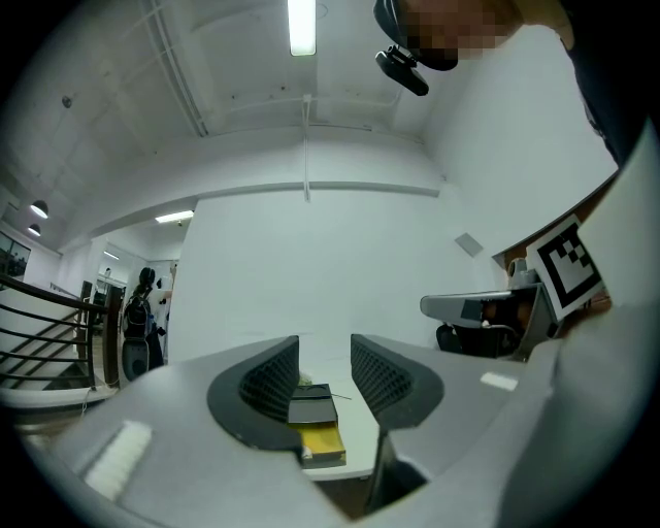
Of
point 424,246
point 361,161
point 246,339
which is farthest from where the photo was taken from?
point 361,161

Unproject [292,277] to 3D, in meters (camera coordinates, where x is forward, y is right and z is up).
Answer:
(0.949, -0.225, -0.094)

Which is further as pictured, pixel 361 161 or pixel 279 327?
pixel 361 161

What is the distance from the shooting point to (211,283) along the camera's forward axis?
894mm

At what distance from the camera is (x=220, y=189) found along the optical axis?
3.558ft

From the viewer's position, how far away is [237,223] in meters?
1.050

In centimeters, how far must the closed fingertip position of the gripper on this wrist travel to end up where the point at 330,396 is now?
59.9

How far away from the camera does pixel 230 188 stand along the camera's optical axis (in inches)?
42.97

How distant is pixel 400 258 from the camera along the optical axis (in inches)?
41.04

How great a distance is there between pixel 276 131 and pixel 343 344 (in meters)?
2.194

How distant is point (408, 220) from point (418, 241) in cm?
20.0

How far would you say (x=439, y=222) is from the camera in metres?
1.188

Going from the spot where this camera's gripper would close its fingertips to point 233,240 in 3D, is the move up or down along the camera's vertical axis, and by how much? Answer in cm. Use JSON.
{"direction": "up", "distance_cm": 21.1}

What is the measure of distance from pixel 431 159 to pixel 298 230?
5.798 feet

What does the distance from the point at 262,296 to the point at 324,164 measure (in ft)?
3.871

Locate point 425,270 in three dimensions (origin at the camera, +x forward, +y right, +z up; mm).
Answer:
(1023, 703, -57)

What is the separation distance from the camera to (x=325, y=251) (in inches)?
40.20

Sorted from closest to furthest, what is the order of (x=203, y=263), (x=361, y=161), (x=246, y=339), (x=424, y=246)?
(x=246, y=339)
(x=203, y=263)
(x=424, y=246)
(x=361, y=161)

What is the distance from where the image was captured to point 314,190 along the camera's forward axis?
1.191 m

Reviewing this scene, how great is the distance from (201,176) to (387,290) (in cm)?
193.4

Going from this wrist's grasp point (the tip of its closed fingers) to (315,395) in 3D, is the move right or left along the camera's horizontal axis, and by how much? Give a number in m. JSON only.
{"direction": "left", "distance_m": 0.061}

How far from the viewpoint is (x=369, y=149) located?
4.471ft

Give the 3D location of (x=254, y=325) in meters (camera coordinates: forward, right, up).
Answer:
(0.838, -0.442, -0.373)

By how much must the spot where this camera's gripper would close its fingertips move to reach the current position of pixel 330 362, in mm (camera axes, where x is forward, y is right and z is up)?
(696, 3, -522)

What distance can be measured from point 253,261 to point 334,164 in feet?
3.467

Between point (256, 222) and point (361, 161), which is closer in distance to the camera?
point (256, 222)

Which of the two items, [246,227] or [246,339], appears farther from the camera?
[246,227]
